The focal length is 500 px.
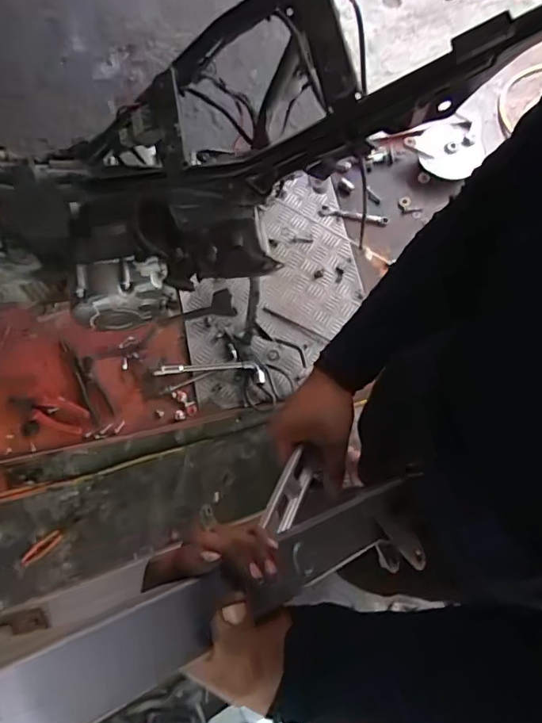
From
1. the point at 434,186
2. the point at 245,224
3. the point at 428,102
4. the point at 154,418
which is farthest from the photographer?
the point at 434,186

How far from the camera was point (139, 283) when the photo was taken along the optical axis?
718 millimetres

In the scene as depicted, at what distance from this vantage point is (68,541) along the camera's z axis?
133.6cm

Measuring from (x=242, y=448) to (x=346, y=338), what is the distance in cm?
96.1

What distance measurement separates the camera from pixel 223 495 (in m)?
1.415

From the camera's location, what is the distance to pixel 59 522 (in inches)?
55.97

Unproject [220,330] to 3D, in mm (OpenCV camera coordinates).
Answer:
(-109, -66, 1082)

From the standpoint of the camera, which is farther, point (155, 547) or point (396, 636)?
point (155, 547)

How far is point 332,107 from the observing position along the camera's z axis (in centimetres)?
49.9

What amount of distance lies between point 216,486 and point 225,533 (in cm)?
112.8

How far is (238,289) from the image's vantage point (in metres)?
1.111

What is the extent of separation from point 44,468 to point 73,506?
13.5cm

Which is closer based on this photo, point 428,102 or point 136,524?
point 428,102

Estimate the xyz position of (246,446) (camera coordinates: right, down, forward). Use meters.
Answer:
(-0.072, 0.245, 1.433)

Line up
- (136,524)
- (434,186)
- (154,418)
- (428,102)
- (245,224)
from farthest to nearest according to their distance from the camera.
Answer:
(136,524) → (434,186) → (154,418) → (245,224) → (428,102)

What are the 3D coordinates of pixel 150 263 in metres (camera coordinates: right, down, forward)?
(-0.174, -0.142, 0.724)

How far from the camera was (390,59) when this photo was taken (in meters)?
1.943

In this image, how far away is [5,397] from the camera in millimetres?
1058

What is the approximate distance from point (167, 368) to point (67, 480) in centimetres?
57.1

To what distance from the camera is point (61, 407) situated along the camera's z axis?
1.018 m

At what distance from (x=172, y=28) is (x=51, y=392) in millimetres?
1608

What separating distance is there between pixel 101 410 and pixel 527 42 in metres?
0.910

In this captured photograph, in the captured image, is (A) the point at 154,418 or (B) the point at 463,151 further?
(B) the point at 463,151
